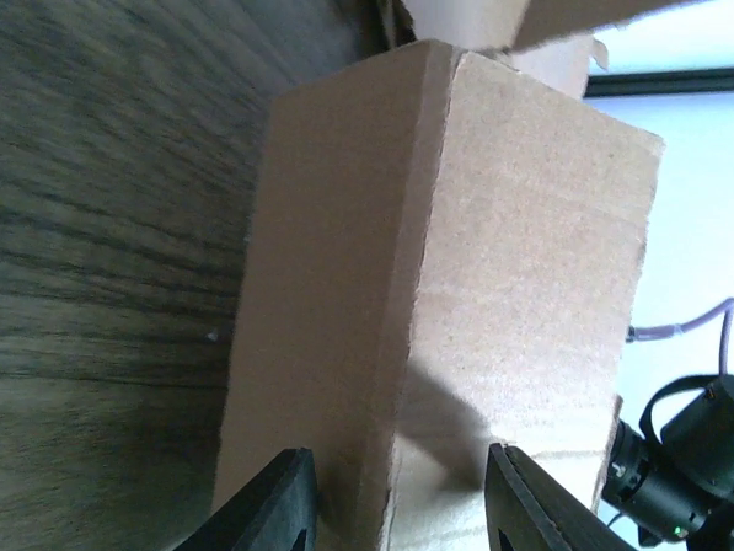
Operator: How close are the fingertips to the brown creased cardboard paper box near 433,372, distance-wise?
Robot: 0.024 metres
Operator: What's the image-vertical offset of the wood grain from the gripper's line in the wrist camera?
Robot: up 0.064 metres
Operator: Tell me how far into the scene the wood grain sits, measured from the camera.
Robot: 0.159 metres
